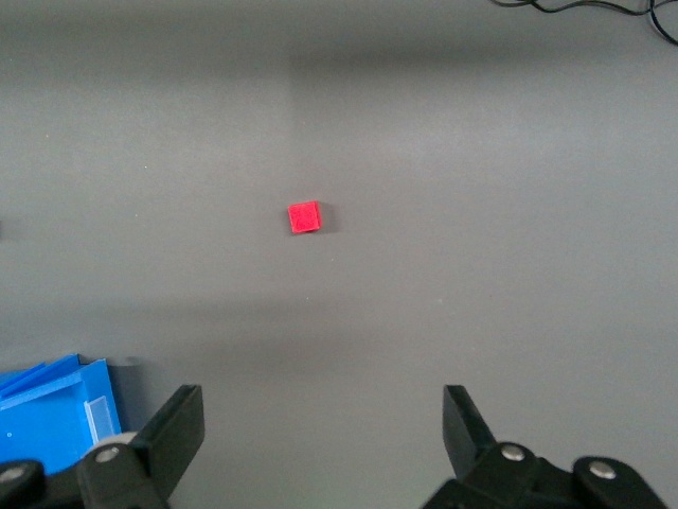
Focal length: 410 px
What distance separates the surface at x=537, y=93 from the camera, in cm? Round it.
approx. 53 cm
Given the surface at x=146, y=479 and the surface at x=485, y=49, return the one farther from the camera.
the surface at x=485, y=49
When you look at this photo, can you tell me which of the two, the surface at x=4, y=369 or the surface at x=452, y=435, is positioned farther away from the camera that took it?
the surface at x=4, y=369
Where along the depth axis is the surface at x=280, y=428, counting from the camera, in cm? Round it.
approx. 63 cm
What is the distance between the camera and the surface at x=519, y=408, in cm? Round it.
approx. 60 cm
